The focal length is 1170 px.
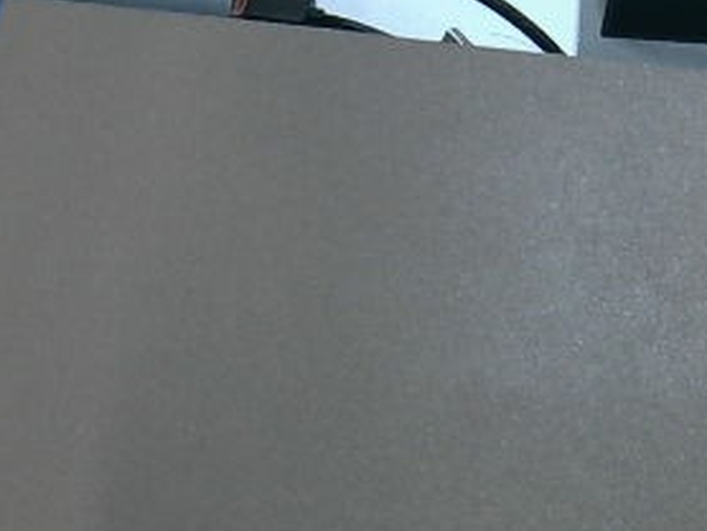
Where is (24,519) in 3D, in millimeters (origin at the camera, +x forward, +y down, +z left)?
(220, 46, 59)

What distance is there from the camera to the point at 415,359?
0.737 ft

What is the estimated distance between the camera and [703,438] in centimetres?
21.2

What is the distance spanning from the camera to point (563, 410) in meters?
0.22

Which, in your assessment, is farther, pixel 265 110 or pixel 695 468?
pixel 265 110

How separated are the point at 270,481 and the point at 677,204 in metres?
0.10

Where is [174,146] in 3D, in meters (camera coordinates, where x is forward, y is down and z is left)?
(0.249, -0.024, 0.036)

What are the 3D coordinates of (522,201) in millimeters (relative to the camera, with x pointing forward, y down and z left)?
(237, -13, -34)

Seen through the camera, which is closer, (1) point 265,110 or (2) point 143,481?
(2) point 143,481

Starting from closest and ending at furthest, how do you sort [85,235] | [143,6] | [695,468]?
1. [695,468]
2. [85,235]
3. [143,6]

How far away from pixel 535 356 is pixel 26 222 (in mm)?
104

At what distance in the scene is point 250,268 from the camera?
236 millimetres

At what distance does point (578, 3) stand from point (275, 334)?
198mm

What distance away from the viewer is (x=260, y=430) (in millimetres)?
222

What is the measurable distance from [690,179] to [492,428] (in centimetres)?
6.7

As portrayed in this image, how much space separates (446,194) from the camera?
23.9cm

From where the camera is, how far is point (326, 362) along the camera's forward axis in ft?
0.74

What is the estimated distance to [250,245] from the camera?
9.39 inches

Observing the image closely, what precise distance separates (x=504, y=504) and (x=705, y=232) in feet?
0.23

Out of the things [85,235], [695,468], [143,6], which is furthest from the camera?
[143,6]

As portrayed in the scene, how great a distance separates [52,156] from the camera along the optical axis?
0.25m

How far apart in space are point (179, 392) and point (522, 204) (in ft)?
0.25
